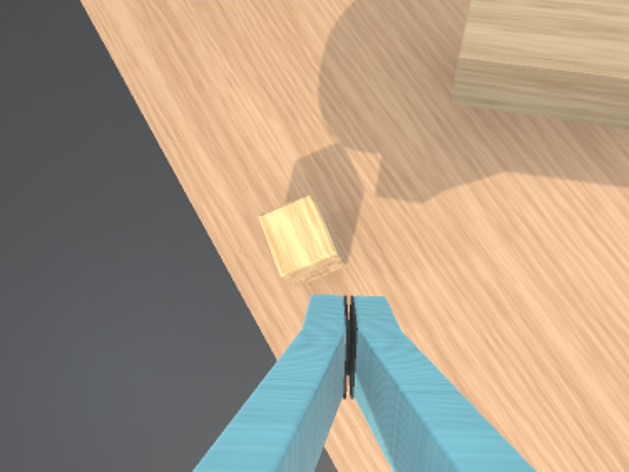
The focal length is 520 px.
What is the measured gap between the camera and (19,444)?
1.20 metres

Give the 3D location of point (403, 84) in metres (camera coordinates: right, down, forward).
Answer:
(0.042, -0.071, 0.244)

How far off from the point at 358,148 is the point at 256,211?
0.182 feet

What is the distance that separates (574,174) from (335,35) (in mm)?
127

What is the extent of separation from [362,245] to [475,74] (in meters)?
0.08

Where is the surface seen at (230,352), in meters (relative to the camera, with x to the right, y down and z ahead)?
(-0.188, 0.258, 1.165)

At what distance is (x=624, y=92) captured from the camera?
0.644ft

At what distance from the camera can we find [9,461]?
1197 millimetres

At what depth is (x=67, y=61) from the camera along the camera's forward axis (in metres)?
1.40

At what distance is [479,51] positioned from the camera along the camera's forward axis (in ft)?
0.65

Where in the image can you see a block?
(571,52)

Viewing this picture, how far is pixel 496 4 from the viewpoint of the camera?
201mm

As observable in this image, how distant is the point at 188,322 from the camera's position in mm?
1195

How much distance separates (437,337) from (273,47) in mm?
159

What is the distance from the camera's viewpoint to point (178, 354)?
1184 mm
